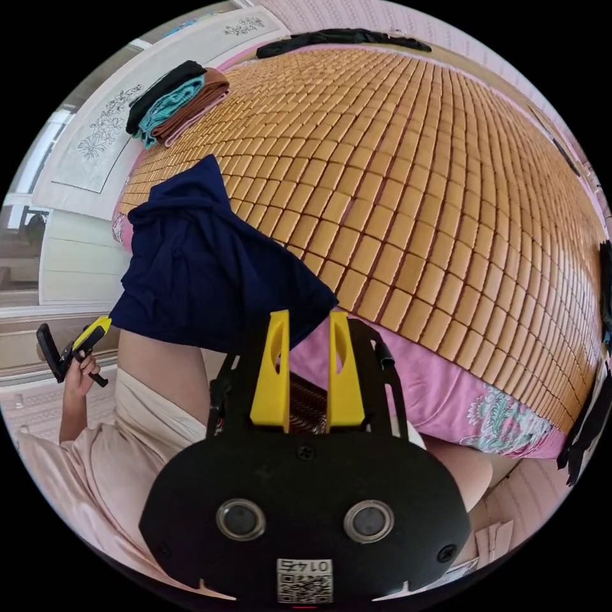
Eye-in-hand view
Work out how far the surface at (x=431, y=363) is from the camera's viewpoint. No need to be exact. It's 7 in away.
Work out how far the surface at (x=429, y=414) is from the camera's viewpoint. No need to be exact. It's 7 in away.
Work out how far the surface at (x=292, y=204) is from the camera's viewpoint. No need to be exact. It's 8 in away.
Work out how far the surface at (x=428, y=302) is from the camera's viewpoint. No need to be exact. It's 6 in away.
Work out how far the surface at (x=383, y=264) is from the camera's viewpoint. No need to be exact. It's 7 in away.
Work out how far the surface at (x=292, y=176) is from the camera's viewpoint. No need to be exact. It's 8 in away.
